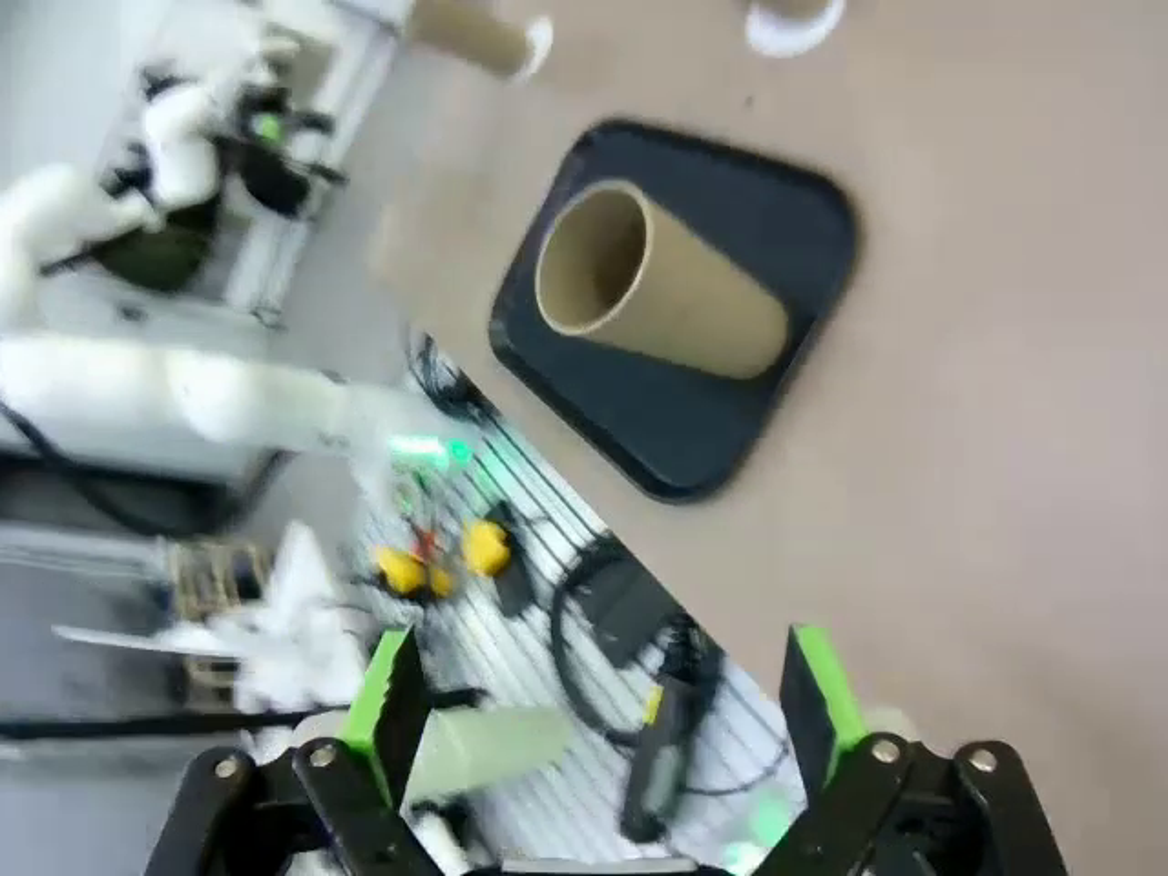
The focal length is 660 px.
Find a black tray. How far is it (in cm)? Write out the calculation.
Pixel: (676, 427)
Opposite edges: (584, 435), (744, 152)
Span in the image = √((744 - 584)² + (435 - 152)²) = 325 px
True span ≈ 26.1 cm
Depth = focal length · true span / span in the image = 660 · 26.1 / 325 = 53.0 cm
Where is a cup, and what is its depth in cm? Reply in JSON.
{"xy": [603, 269], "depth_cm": 39.4}
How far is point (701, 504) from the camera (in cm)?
46.4
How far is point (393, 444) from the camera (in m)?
0.881
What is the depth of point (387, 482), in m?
0.912
